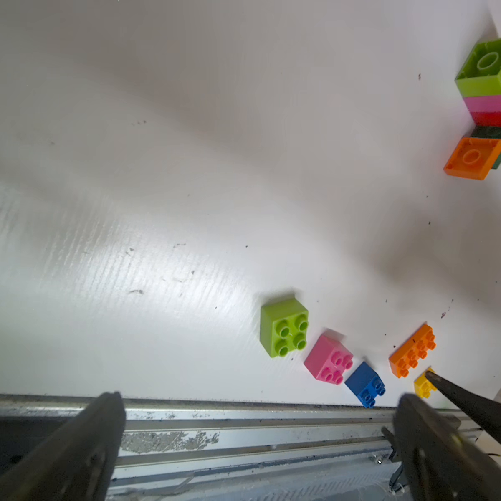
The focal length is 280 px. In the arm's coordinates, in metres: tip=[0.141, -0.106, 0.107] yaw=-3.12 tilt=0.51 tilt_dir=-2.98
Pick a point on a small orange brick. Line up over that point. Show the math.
Small orange brick: at (476, 153)
Going straight down, the gripper lands at: (181, 279)
Error right in the picture ≈ 0.254 m
Error up in the picture ≈ 0.062 m
Picture right, in the arm's axes = (cos(yaw), sin(yaw)) = (cos(-3.12), sin(-3.12)) = (-1.000, -0.022)
Picture up, in the arm's axes = (-sin(yaw), cos(yaw)) = (0.022, -1.000)
Move = error right × picture right + error up × picture up = 0.254 × (-1.000, -0.022) + 0.062 × (0.022, -1.000) = (-0.253, -0.068) m
New position = tip + move = (0.141, -0.106) + (-0.253, -0.068) = (-0.112, -0.174) m
Distance to move = √((-0.253)² + (-0.068)²) = 0.262 m
Lined up to begin with (within 0.02 m)? 0.262 ≥ 0.02, so no
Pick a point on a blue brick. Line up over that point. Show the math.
Blue brick: at (365, 383)
Going straight down, the gripper lands at: (181, 279)
Error right in the picture ≈ 0.169 m
Error up in the picture ≈ -0.148 m
Picture right, in the arm's axes = (cos(yaw), sin(yaw)) = (cos(-3.12), sin(-3.12)) = (-1.000, -0.022)
Picture up, in the arm's axes = (-sin(yaw), cos(yaw)) = (0.022, -1.000)
Move = error right × picture right + error up × picture up = 0.169 × (-1.000, -0.022) + (-0.148) × (0.022, -1.000) = (-0.172, 0.144) m
New position = tip + move = (0.141, -0.106) + (-0.172, 0.144) = (-0.031, 0.038) m
Distance to move = √((-0.172)² + 0.144²) = 0.224 m
Lined up to begin with (within 0.02 m)? 0.224 ≥ 0.02, so no
